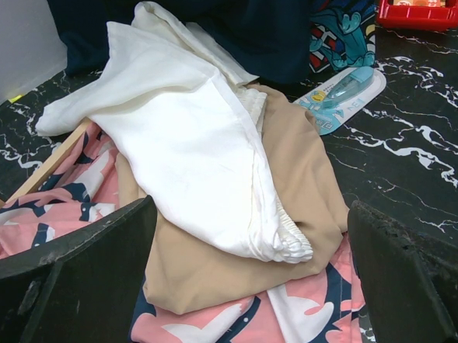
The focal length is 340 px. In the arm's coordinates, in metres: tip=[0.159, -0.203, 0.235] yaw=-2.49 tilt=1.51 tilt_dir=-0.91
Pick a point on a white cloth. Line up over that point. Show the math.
White cloth: pixel (165, 98)
Where the gripper would land: (278, 315)
Offset right in the picture ~ -0.134 m
Offset up in the picture ~ 0.257 m
Picture right, in the arm's axes = (cos(yaw), sin(yaw)) = (cos(-2.49), sin(-2.49)) = (-0.795, -0.606)
Picture up, in the arm's axes = (-sin(yaw), cos(yaw)) = (0.606, -0.795)
Move = offset right * picture right + offset up * picture up = -0.134 * (-0.795, -0.606) + 0.257 * (0.606, -0.795) = (0.262, -0.123) m
Target = tip + move = (0.159, -0.203) + (0.262, -0.123) = (0.421, -0.326) m
Distance to move = sqrt(0.262**2 + (-0.123)**2) = 0.289 m
Lined up before moving (within 0.02 m)? 0.289 >= 0.02, so no
